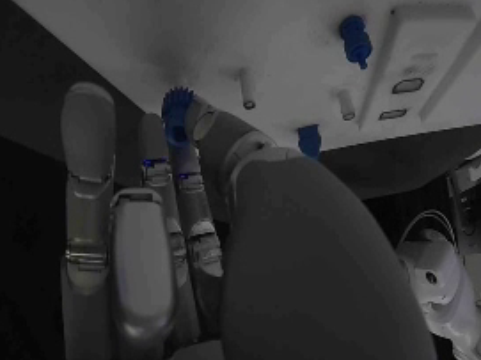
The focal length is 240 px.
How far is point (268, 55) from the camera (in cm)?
12.5
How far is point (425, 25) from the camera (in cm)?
8.8
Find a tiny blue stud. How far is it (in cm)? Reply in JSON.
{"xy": [357, 43], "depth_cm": 9.8}
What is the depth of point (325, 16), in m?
0.101
